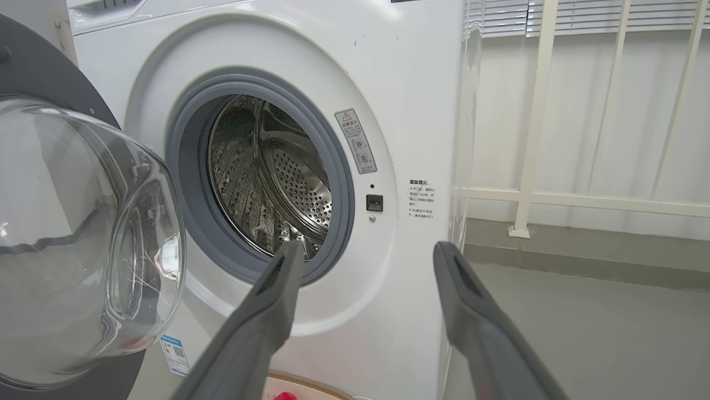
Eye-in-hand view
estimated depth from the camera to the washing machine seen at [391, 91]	14.7 inches
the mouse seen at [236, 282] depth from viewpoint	no mouse visible
